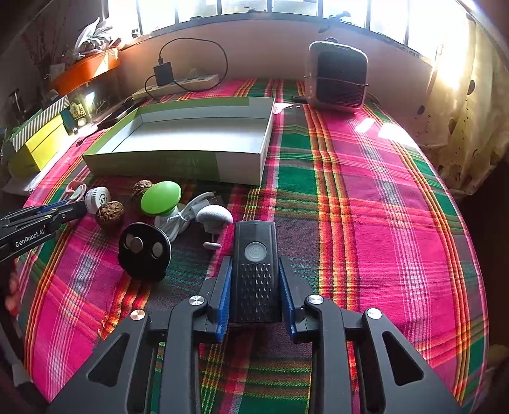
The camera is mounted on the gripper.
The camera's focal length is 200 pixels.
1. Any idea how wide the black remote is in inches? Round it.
1 inch
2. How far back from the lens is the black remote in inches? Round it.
4 inches
